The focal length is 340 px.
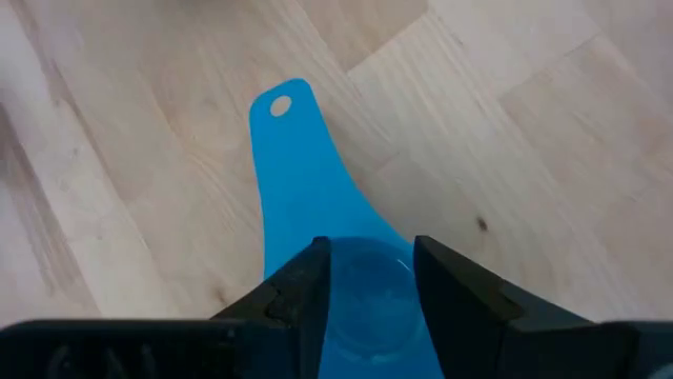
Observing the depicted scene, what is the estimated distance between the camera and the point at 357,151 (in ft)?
0.52

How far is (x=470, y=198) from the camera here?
0.14 meters

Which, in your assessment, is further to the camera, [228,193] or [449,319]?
[228,193]

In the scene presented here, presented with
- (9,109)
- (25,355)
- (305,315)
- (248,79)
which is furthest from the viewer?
(9,109)

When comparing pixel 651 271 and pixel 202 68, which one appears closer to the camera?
pixel 651 271

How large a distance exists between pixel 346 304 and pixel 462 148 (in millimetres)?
82

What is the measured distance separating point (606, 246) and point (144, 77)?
0.23 metres

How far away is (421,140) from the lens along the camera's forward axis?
0.15 m

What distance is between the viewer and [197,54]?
0.589 ft

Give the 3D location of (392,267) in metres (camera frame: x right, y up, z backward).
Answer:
(0.022, -0.031, -0.139)

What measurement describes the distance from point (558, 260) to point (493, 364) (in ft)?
0.32

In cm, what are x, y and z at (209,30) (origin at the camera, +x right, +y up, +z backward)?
(-6.8, 8.5, -17.8)

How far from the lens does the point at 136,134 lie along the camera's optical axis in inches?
7.37

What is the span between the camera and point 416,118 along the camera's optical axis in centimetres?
15.2

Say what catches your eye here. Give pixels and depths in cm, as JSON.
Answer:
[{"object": "light blue cup", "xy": [305, 211], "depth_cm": 14.1}]

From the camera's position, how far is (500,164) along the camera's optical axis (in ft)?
0.47

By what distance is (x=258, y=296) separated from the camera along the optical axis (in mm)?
66
